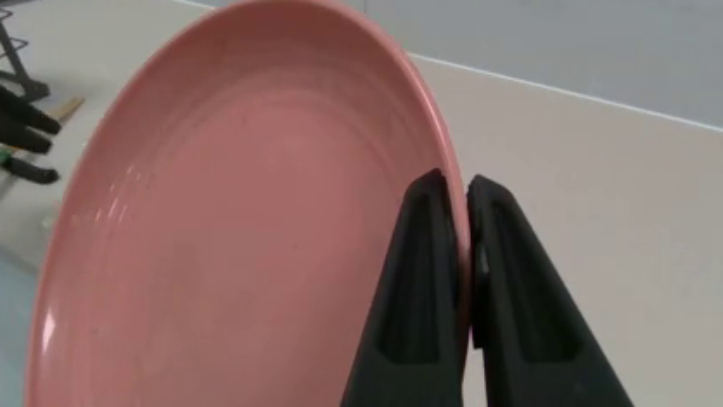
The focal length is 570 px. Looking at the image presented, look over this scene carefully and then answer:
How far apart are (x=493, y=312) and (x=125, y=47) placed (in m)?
0.899

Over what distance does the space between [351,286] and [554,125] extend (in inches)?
21.95

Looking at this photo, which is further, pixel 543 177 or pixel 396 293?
pixel 543 177

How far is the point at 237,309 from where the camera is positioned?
0.166 m

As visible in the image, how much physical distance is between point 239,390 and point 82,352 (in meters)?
0.066

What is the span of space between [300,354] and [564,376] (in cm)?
8.9

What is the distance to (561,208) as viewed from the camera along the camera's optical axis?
509 mm

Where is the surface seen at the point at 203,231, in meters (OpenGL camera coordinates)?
(-0.048, -0.009, -0.180)

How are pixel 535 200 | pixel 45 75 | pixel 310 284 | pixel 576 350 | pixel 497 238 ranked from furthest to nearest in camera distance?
pixel 45 75, pixel 535 200, pixel 310 284, pixel 497 238, pixel 576 350

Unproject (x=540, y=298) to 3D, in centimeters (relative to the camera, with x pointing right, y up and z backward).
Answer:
(2.9, -1.5, -8.8)

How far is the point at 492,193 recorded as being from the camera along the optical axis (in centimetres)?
10.9

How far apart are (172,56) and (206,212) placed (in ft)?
0.160

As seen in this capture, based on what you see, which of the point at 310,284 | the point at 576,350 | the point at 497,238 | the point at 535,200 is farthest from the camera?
the point at 535,200

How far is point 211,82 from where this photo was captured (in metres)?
0.180

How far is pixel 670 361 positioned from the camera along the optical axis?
361mm

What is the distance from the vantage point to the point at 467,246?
0.333 ft

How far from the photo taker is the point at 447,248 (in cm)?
9.6

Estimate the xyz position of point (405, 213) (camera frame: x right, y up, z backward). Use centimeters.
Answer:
(0.8, -0.2, -10.4)

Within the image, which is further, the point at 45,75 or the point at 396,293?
the point at 45,75

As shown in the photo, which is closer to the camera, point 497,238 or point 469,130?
point 497,238

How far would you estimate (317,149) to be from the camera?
15.8 centimetres

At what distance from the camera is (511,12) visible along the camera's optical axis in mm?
751

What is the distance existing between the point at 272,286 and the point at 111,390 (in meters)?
0.069
